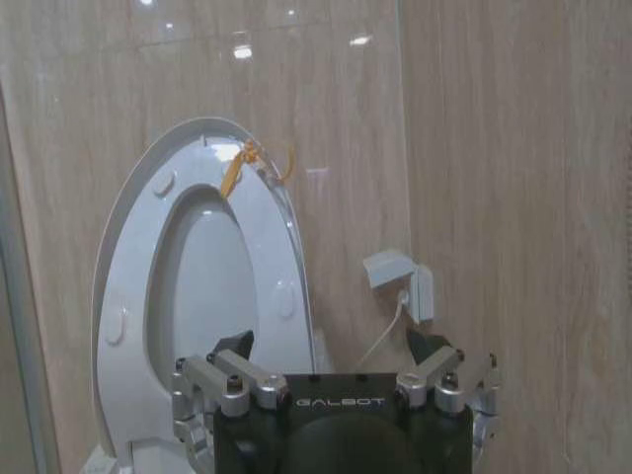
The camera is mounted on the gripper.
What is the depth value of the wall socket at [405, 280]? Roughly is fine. Looks like 78 cm.
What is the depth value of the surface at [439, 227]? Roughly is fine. Looks like 68 cm.
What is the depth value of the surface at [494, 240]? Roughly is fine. Looks like 49 cm.
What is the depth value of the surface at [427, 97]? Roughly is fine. Looks like 71 cm.
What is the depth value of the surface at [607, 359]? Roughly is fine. Looks like 31 cm.
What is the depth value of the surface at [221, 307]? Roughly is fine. Looks like 60 cm.
